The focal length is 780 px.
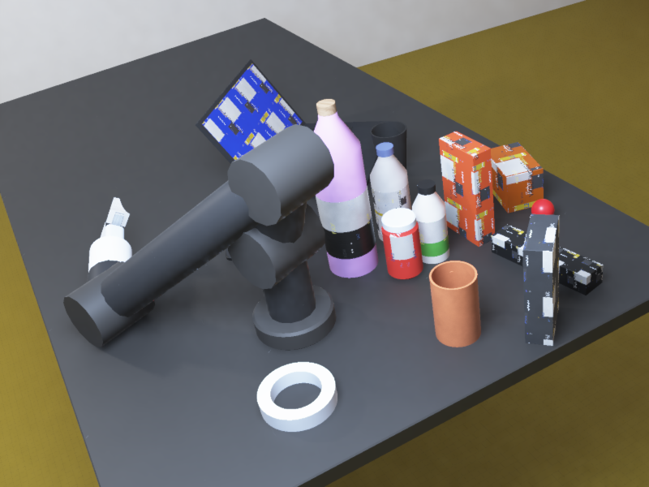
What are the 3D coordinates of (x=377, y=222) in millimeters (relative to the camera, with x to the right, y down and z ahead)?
(97, -38, 1424)

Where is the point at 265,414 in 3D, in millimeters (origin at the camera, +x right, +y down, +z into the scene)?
(-83, 240, 1097)

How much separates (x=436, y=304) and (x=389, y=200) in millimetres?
281

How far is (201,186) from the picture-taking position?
1.727m

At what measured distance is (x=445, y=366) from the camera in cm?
114.5

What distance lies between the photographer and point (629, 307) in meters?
1.185

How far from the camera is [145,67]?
242.5 centimetres

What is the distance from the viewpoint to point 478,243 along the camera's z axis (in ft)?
4.490

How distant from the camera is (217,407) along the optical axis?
1154 millimetres

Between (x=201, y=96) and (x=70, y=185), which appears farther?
(x=201, y=96)

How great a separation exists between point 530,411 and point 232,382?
3.339ft

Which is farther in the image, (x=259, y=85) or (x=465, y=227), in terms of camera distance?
(x=259, y=85)

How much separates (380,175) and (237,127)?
0.435 meters

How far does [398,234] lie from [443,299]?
0.181 meters

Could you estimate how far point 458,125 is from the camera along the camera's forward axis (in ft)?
5.787

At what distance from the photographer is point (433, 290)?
1.138 m

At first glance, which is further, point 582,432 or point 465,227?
point 582,432
